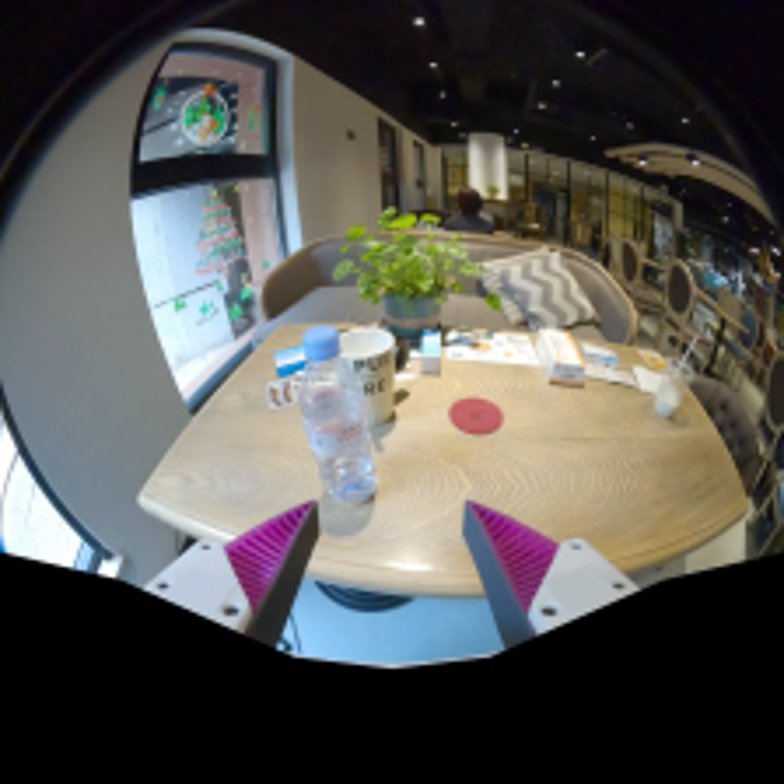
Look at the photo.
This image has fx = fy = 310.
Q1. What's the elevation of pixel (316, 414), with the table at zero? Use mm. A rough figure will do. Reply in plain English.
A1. Measured up from the table, pixel (316, 414) is at 146 mm.

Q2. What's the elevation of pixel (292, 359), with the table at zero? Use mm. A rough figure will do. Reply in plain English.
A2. Measured up from the table, pixel (292, 359) is at 24 mm.

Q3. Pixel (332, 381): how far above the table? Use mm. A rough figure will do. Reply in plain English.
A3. Pixel (332, 381) is 175 mm above the table.

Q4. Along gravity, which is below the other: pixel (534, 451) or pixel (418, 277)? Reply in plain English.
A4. The one that's lower is pixel (534, 451).

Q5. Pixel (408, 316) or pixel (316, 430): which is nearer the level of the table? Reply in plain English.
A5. Of pixel (408, 316) and pixel (316, 430), pixel (408, 316) is lower.

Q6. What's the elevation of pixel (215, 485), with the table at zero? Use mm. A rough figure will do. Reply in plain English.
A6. Pixel (215, 485) is 0 mm above the table.

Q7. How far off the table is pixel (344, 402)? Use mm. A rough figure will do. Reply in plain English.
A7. Pixel (344, 402) is 153 mm above the table.

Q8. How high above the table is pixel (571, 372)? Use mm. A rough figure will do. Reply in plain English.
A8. Pixel (571, 372) is 30 mm above the table.

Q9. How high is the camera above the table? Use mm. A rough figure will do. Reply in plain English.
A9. The lens's height over the table is 324 mm.

